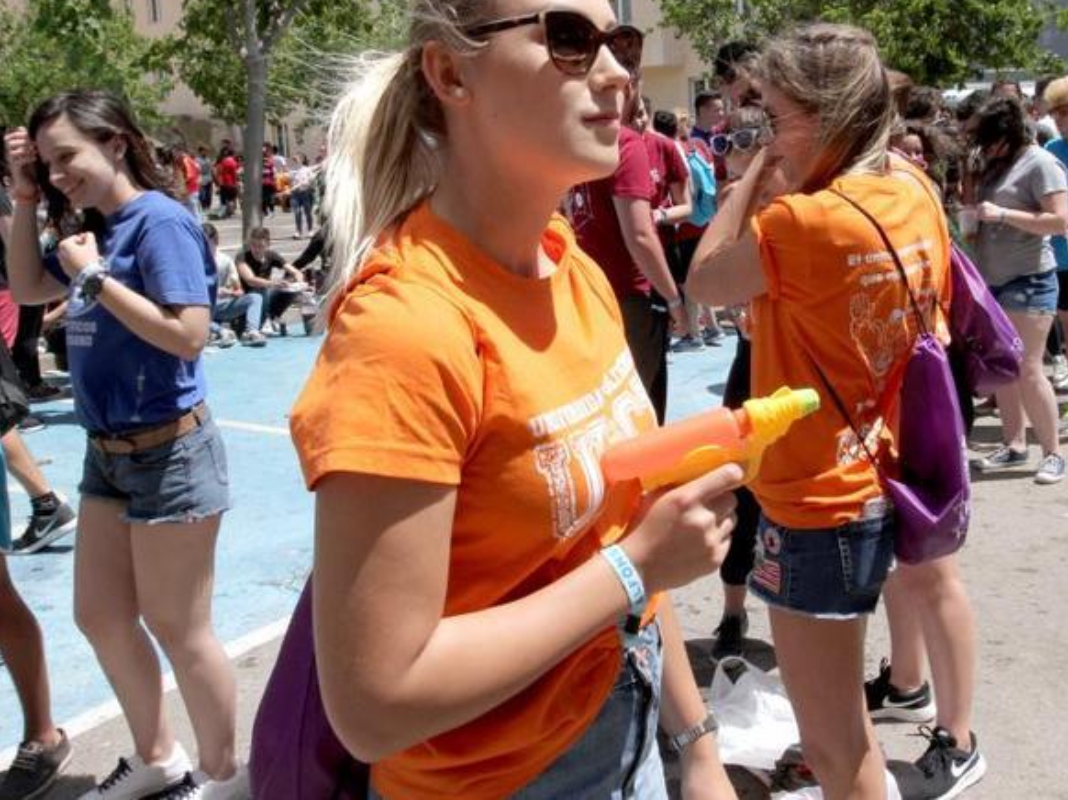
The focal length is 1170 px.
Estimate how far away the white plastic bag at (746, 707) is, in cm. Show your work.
Endpoints: (752, 663), (752, 771)
Real size ~ 32.3 cm
Size in pixels = 771 - 663 = 108 px
Depth = focal length * real size / size in pixels = 1170 * 32.3 / 108 = 349.9 cm
